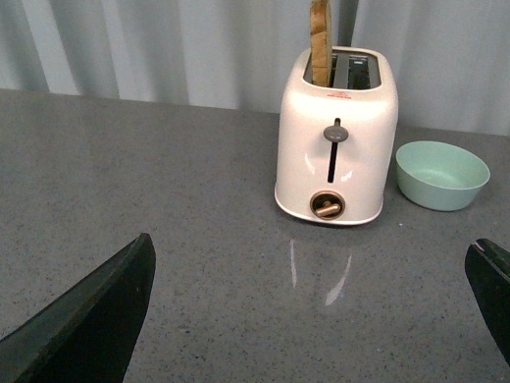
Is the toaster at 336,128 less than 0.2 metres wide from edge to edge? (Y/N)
Y
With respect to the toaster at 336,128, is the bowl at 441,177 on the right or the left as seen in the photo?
Right
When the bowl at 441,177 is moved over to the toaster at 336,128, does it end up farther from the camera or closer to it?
Closer
